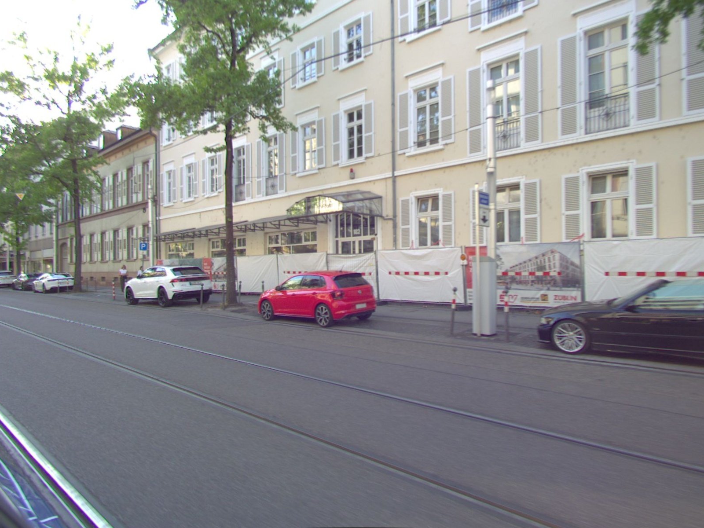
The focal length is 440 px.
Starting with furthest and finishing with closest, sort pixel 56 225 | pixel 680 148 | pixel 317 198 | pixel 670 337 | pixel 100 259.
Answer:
pixel 56 225 > pixel 100 259 > pixel 317 198 > pixel 680 148 > pixel 670 337

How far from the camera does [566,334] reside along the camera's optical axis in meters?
7.80

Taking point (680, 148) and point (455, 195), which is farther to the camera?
point (455, 195)

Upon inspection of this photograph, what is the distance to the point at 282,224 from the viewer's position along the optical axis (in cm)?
2138

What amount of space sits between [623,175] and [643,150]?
2.67 ft

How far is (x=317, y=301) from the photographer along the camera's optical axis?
11743 mm

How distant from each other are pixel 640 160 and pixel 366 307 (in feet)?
26.5

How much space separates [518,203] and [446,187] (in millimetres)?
2578

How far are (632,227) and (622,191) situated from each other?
3.42ft

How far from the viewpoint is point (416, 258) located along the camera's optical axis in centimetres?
1496

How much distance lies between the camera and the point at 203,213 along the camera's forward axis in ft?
86.6

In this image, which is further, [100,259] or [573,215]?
[100,259]

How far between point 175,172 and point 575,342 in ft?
89.6

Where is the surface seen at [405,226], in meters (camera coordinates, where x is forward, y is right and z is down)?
(16.36, 2.02, -1.35)

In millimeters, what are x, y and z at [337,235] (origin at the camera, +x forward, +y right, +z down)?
(19220, -628, -1233)

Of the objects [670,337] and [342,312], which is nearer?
[670,337]

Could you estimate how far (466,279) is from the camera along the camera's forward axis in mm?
13868

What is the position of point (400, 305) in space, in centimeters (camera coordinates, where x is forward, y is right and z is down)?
(1619, 180, 148)

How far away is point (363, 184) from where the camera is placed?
17809mm

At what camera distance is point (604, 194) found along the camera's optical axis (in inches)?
474

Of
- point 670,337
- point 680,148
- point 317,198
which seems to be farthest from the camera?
point 317,198

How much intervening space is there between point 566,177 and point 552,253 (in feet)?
7.41

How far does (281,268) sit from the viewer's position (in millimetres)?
20119
